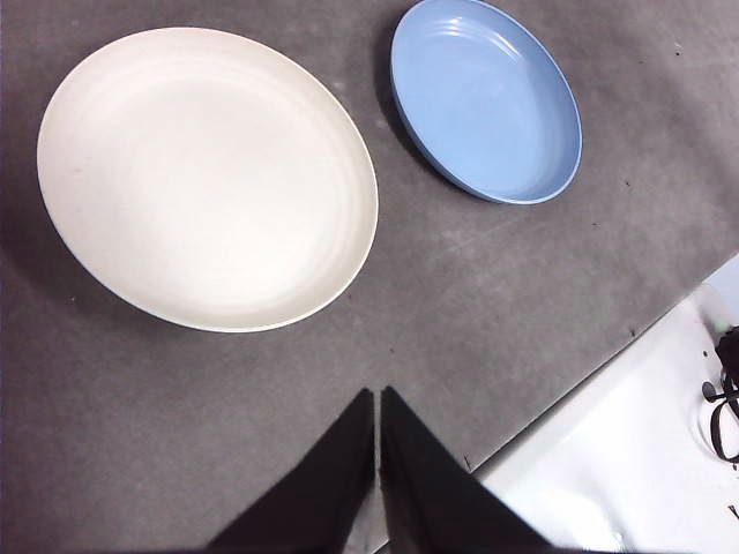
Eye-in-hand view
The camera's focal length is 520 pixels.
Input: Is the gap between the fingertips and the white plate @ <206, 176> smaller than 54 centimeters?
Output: Yes
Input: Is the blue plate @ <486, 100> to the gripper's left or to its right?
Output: Right
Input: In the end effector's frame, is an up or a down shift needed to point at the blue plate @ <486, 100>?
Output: Up
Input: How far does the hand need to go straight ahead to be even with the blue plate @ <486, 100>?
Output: Around 40 centimeters
